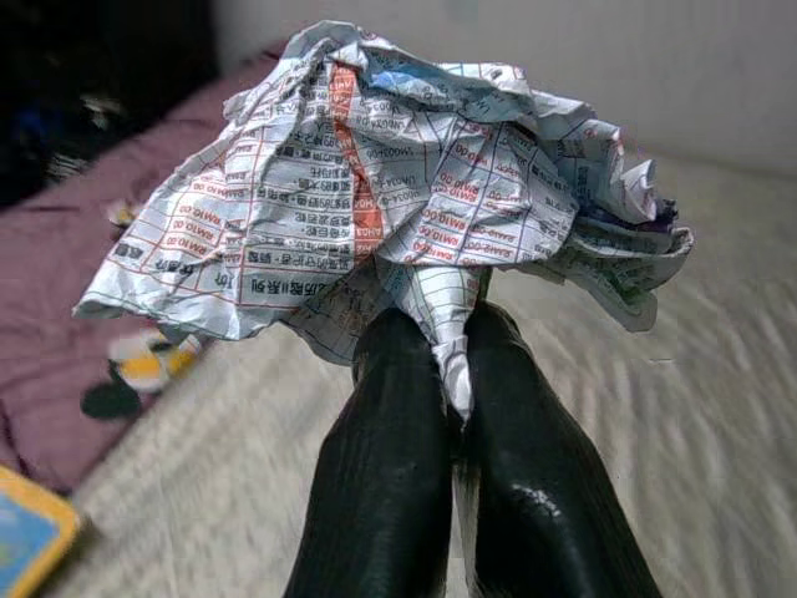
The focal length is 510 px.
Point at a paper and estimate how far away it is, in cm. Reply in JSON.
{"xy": [364, 183], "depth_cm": 9.9}
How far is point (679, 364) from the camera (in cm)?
62.9
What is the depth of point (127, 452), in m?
0.490
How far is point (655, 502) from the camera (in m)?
0.480
